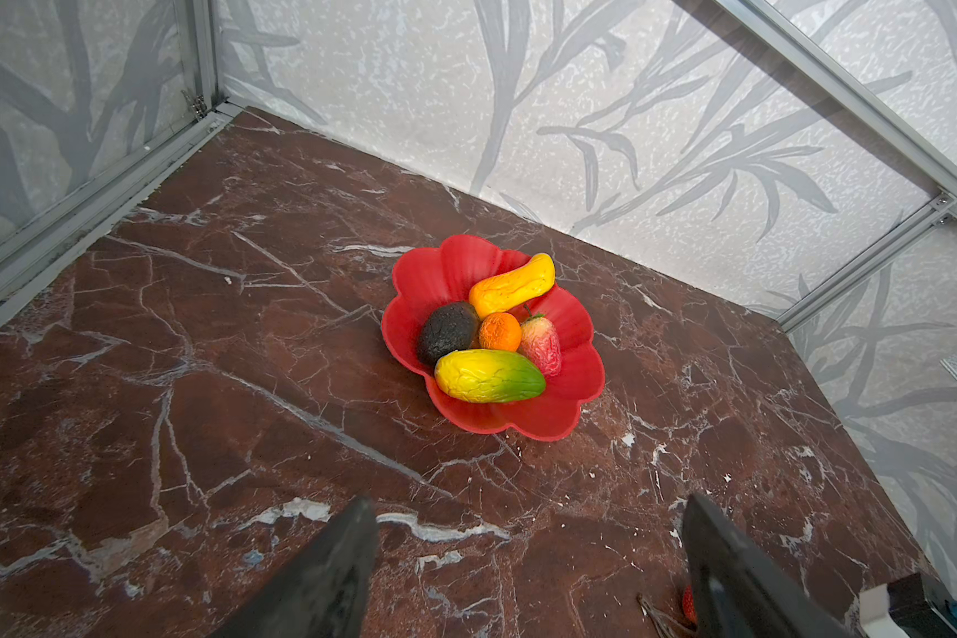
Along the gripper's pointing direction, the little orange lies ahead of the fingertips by 29.7 cm.
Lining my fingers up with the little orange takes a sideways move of 2.8 cm left.
